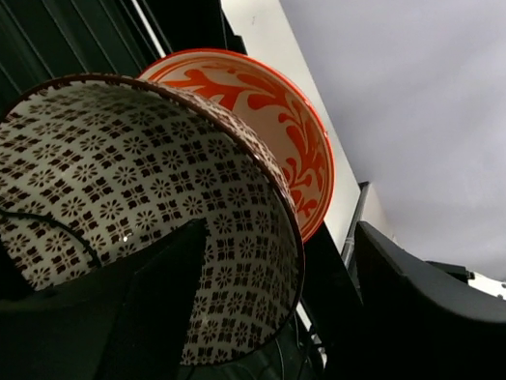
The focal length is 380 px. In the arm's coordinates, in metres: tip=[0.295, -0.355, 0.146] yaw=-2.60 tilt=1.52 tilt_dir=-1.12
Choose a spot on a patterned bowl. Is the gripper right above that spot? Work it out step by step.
Patterned bowl: pixel (124, 158)
Where the gripper would land: (270, 229)
Gap right in the image ≈ -0.040 m
Gap up in the image ≈ 0.029 m
Image right, in the arm's axes = (cos(yaw), sin(yaw)) = (cos(-2.60), sin(-2.60)) = (-0.857, -0.516)
Image up, in the arm's axes = (-sin(yaw), cos(yaw)) = (0.516, -0.857)
Move = gap right × image right + gap up × image up = -0.040 × (-0.857, -0.516) + 0.029 × (0.516, -0.857) = (0.049, -0.004) m
Target = tip + move = (0.295, -0.355) + (0.049, -0.004) = (0.344, -0.359) m
Length of the move = √(0.049² + (-0.004)²) = 0.049 m
Lined up (within 0.02 m)? 0.049 ≥ 0.02, so no
